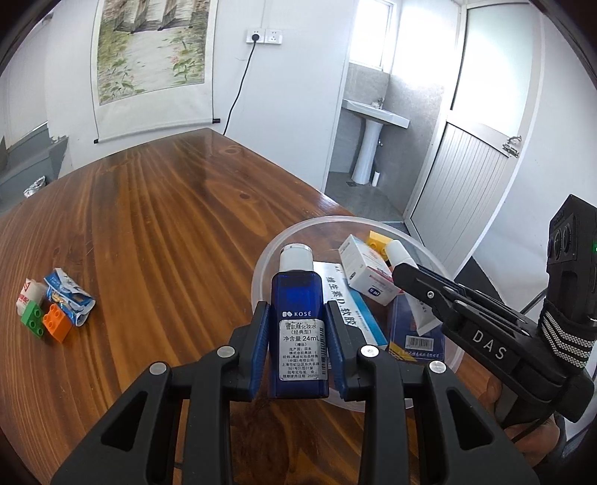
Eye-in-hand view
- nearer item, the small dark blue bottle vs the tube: the small dark blue bottle
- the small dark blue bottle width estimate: 2.4 centimetres
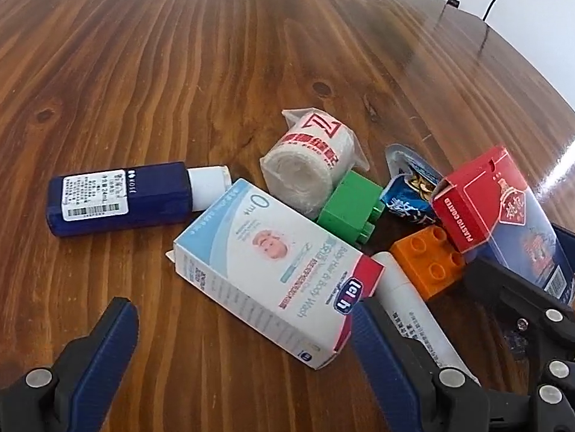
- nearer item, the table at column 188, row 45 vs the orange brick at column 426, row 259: the orange brick
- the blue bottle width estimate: 2.7 centimetres
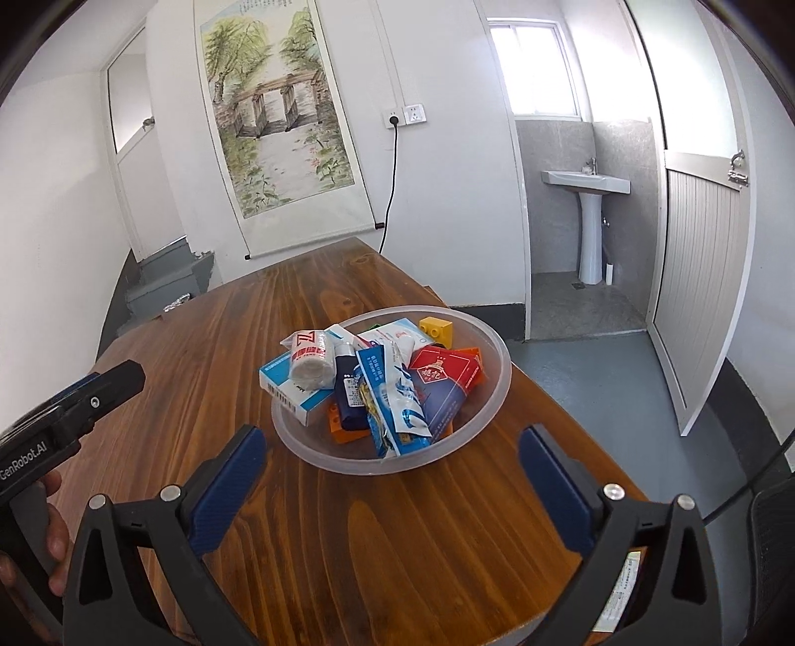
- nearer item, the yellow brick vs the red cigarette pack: the red cigarette pack
